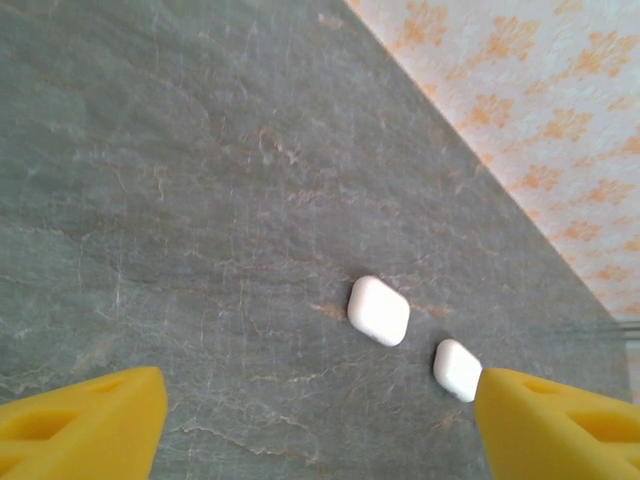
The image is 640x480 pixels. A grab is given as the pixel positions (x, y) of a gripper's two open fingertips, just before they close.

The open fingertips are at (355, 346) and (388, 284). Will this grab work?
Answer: Yes

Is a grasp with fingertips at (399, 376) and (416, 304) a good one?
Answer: No

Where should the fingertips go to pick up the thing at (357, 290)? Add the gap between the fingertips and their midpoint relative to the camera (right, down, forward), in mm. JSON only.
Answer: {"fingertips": [[363, 363], [379, 268]], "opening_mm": 82, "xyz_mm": [47, 59, 323]}

